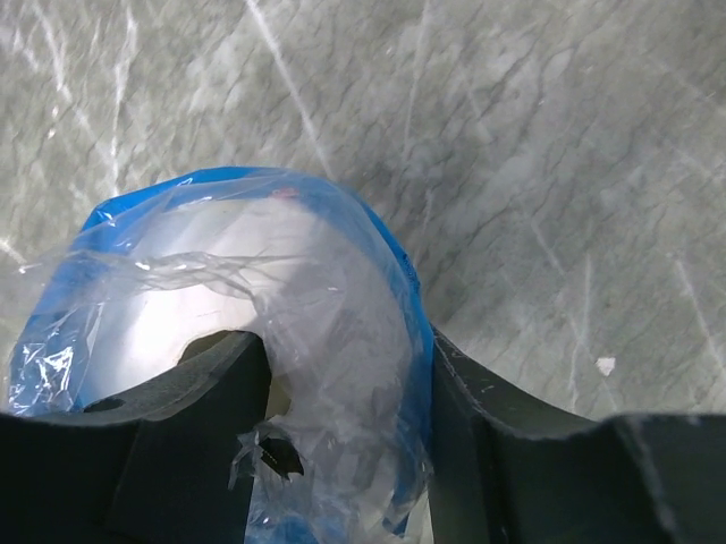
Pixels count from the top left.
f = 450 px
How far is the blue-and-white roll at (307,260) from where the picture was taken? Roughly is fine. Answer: Depth: 13 centimetres.
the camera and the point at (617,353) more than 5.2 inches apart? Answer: yes
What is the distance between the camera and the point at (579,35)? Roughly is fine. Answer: It's 19 centimetres away.
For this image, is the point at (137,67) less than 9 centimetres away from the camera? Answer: no
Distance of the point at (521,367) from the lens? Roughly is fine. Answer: 22 centimetres.
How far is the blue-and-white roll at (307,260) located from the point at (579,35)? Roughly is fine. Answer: Around 17 centimetres, point to point.
